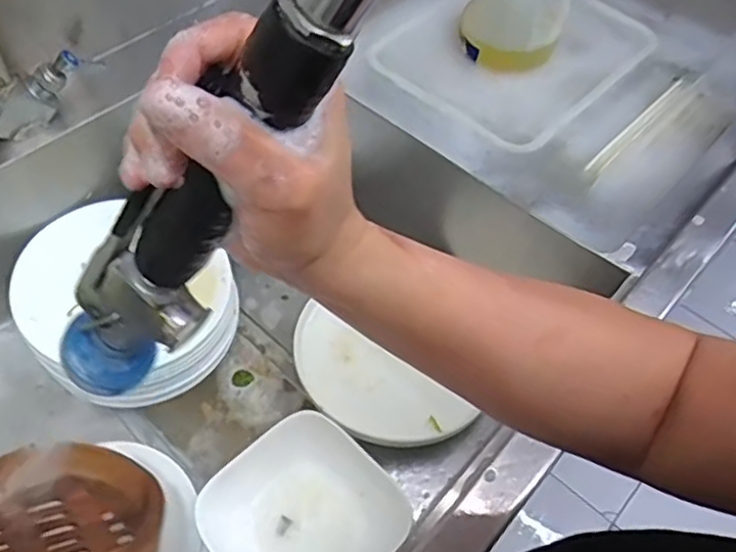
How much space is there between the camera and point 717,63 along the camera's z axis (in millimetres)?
958

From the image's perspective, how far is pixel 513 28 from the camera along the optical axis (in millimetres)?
918

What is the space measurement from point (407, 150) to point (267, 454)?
0.363m

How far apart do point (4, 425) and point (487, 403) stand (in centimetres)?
59.5

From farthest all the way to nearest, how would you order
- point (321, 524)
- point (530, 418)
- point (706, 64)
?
point (706, 64)
point (321, 524)
point (530, 418)

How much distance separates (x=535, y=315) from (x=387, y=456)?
43.4cm

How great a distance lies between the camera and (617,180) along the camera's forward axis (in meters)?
0.853

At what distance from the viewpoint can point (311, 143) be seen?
0.229m

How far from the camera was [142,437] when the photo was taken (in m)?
0.721

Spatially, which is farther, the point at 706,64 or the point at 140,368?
the point at 706,64

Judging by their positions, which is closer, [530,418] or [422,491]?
[530,418]

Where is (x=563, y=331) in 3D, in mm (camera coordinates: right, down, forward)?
(89, 25, 310)

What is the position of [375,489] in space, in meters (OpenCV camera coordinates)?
(0.005, 0.188, 0.590)

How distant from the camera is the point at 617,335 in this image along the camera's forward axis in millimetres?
316

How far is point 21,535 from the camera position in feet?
1.554

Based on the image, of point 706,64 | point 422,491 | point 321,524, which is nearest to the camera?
point 321,524

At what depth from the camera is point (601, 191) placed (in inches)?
32.91

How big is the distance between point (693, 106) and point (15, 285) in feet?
2.932

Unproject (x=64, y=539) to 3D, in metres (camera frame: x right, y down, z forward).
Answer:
(-0.226, 0.196, 0.484)

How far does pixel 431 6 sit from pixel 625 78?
319 millimetres

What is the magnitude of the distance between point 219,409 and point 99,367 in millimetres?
434

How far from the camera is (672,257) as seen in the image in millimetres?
595
